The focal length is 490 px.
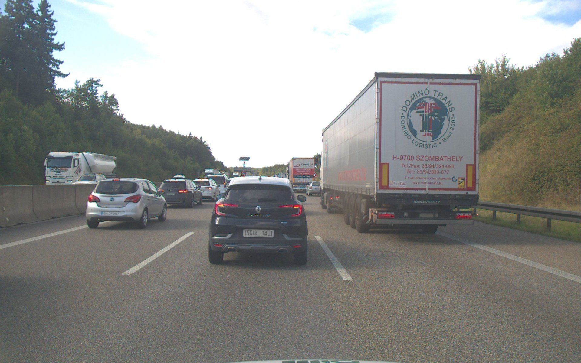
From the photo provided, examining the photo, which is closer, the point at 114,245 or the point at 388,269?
the point at 388,269

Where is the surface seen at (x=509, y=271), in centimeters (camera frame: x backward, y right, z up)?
(-854, 374, -154)

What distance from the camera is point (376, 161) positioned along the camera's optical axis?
11832 millimetres

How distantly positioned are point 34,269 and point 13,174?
5399 cm

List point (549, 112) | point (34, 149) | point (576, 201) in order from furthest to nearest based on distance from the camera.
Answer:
point (34, 149)
point (549, 112)
point (576, 201)

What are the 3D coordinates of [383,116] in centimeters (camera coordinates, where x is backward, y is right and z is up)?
(-1171, 211, 141)

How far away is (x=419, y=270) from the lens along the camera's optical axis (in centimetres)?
849

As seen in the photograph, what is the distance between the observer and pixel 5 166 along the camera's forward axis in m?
54.0

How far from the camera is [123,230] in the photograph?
14.4 m

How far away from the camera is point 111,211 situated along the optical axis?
14.2 m

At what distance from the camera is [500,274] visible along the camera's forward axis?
8212 mm

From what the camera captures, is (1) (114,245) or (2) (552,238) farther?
(2) (552,238)

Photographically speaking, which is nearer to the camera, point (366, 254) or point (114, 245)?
point (366, 254)

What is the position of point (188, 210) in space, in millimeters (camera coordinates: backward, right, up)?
(-23071, -5068, -1452)

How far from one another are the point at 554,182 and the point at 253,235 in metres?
18.5

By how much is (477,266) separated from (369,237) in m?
4.46

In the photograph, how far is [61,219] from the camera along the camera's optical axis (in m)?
17.8

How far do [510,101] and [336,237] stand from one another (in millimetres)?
43746

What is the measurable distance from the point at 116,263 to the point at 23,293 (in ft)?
7.63

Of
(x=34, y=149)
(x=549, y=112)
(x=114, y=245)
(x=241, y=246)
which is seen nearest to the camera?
(x=241, y=246)

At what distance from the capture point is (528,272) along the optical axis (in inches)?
334

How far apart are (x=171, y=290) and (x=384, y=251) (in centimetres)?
585

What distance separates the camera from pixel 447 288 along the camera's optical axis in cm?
720
